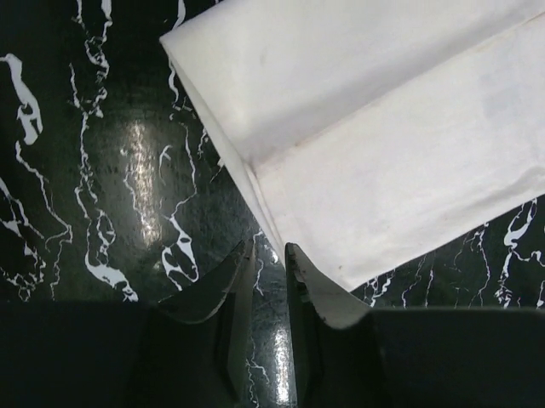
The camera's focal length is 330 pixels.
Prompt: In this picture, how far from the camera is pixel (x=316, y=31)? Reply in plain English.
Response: Judging by eye, pixel (x=316, y=31) is 212 mm from the camera.

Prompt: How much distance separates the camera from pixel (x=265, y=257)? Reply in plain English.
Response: Judging by eye, pixel (x=265, y=257) is 264 mm from the camera.

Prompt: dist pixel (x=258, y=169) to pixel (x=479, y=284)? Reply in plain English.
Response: Pixel (x=258, y=169) and pixel (x=479, y=284) are 237 mm apart.

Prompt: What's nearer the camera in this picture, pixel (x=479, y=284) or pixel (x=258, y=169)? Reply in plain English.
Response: In the depth comparison of pixel (x=479, y=284) and pixel (x=258, y=169), the closer one is pixel (x=258, y=169).

